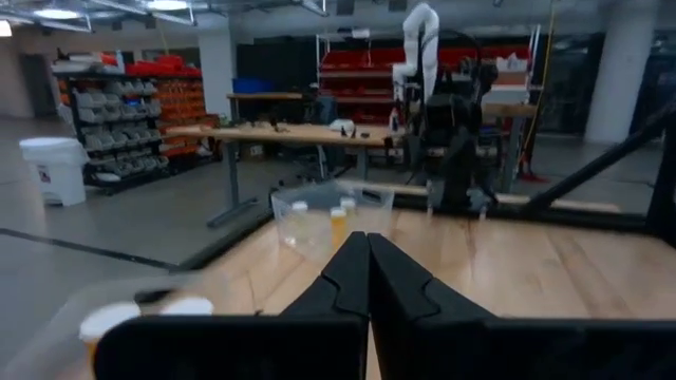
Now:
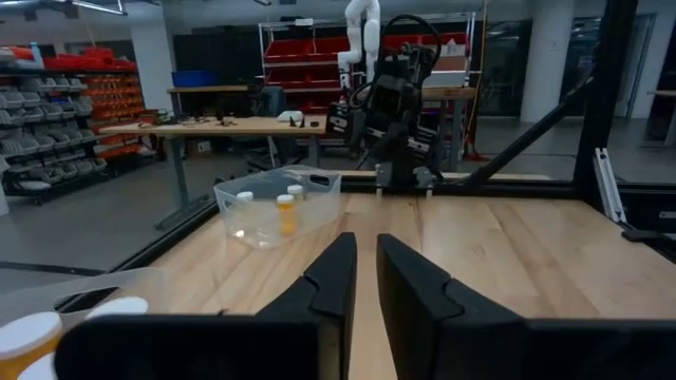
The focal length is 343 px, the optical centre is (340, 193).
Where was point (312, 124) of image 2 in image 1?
[362, 134]
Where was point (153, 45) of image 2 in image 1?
[218, 54]
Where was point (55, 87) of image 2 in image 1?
[132, 90]
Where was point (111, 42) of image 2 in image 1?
[181, 50]
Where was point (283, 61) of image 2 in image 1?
[337, 72]
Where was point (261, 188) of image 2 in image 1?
[314, 199]
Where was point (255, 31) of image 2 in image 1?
[312, 41]
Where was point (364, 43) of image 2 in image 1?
[421, 57]
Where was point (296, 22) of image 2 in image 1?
[353, 34]
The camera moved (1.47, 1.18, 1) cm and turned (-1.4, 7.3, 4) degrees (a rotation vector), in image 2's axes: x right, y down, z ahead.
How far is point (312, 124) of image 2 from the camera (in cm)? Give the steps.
In image 1: (362, 134)
Lens distortion: small
Corrected for the turn = (362, 134) rotated by (1.4, -7.3, -4) degrees = (314, 125)
Disparity in x = 314 - 312 = 2 px, too small to triangulate
Depth ≈ 234.9 cm
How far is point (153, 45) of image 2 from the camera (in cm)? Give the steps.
In image 1: (218, 54)
Lens distortion: small
Corrected for the turn = (218, 54) rotated by (1.4, -7.3, -4) degrees = (154, 47)
Disparity in y = 47 - 45 = 2 px, too small to triangulate
Depth ≈ 460.9 cm
